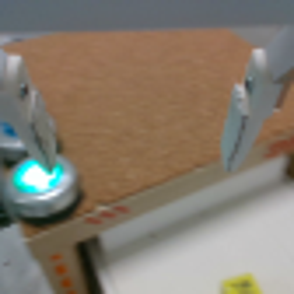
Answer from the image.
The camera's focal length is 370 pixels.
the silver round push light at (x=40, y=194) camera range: 34 cm
